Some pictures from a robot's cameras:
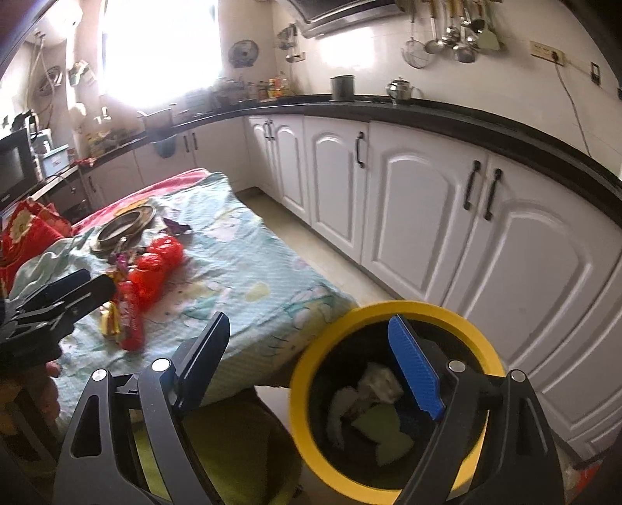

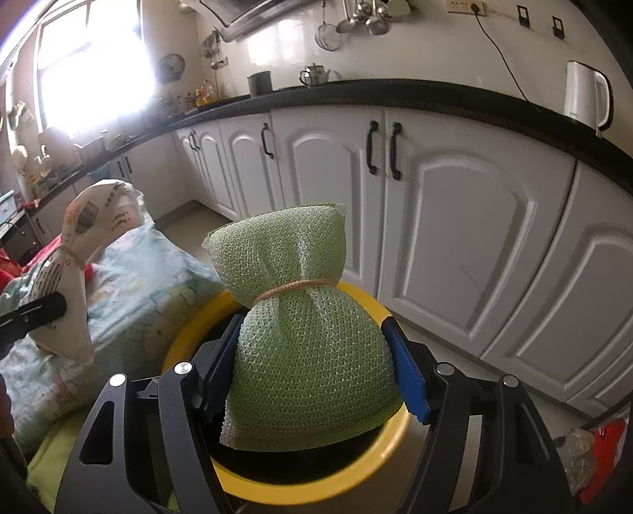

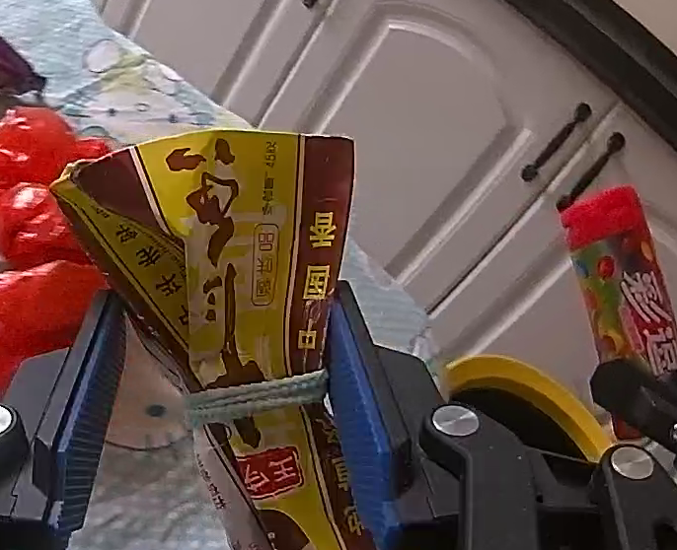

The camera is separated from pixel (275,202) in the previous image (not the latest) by 0.911 metres.
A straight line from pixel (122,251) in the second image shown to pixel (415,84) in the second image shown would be 0.614 metres long.
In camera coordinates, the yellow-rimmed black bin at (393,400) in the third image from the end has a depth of 0.310 metres.
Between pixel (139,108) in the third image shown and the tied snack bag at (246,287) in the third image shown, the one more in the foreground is the tied snack bag at (246,287) in the third image shown.
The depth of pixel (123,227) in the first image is 0.473 metres.
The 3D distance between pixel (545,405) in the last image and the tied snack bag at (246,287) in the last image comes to 0.465 metres.
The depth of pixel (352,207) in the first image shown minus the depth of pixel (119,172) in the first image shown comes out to -0.275 metres.
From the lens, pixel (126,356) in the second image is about 0.201 metres away.
